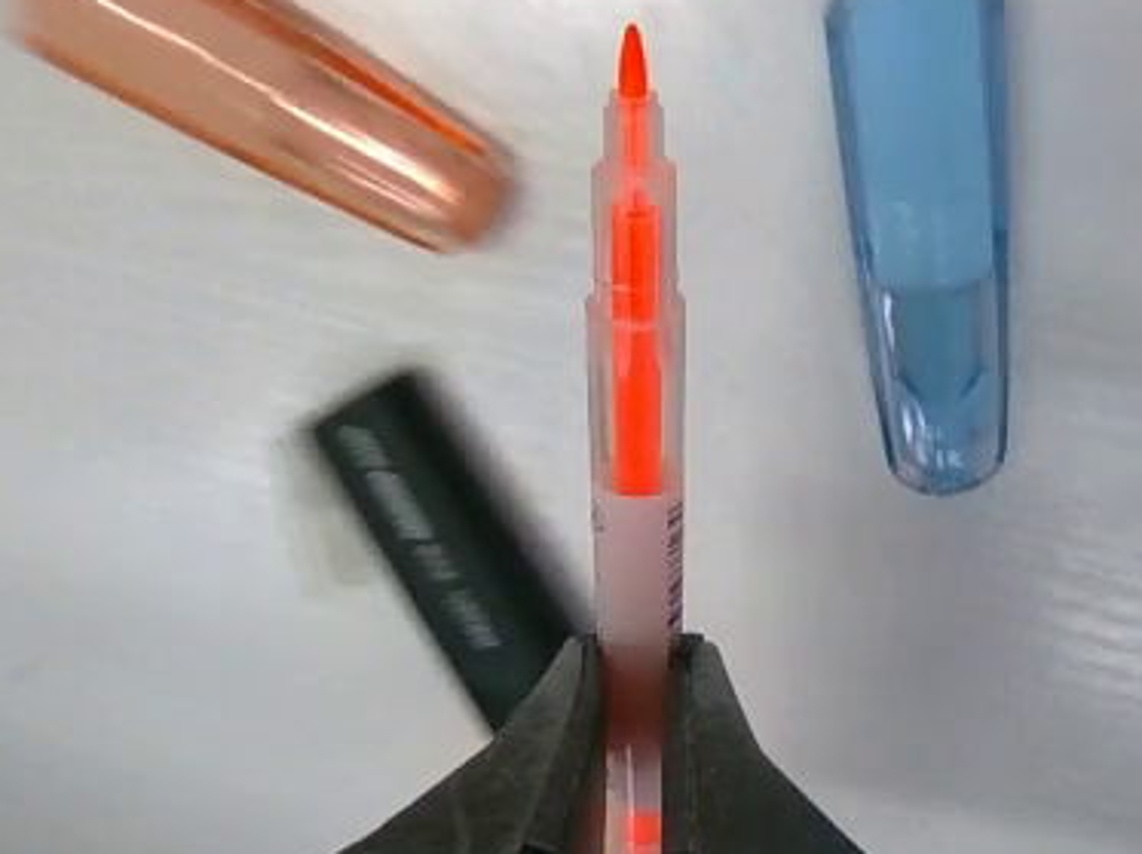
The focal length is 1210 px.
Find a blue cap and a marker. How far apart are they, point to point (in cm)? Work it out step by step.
Blue cap: at (916, 32), depth ≈ 18.2 cm
Marker: at (632, 307), depth ≈ 12.3 cm
Difference across the image ≈ 6.6 cm
Depth difference = 18.2 − 12.3 = 5.9 cm
Total distance = √(difference across the image² + depth difference²) = √(6.6² + 5.9²) = 8.9 cm
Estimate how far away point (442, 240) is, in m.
0.209
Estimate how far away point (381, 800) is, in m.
0.265
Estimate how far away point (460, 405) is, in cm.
22.9
